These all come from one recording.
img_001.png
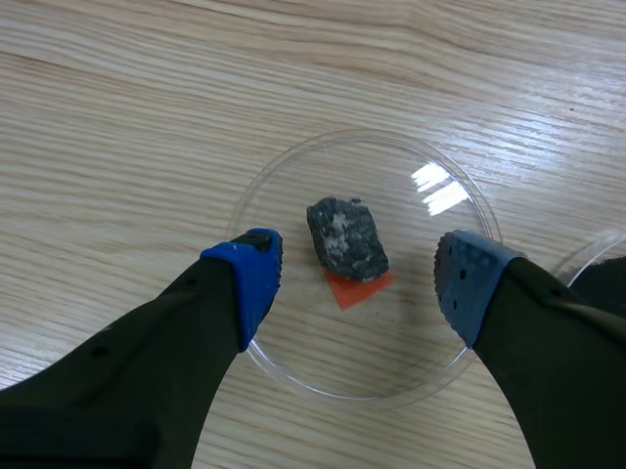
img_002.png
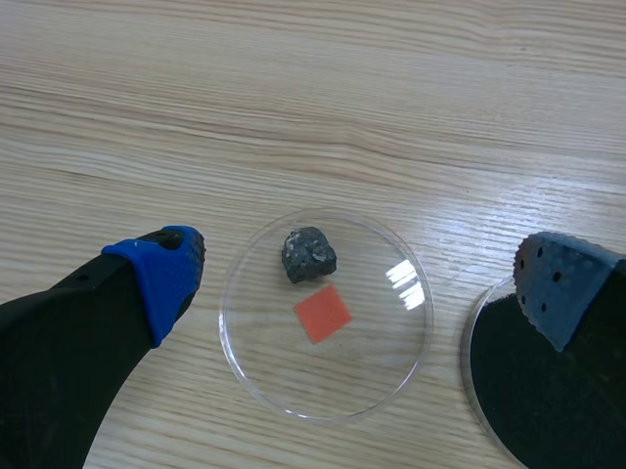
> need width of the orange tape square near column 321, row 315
~21 millimetres
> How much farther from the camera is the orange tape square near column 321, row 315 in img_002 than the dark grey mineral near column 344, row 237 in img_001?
52 millimetres
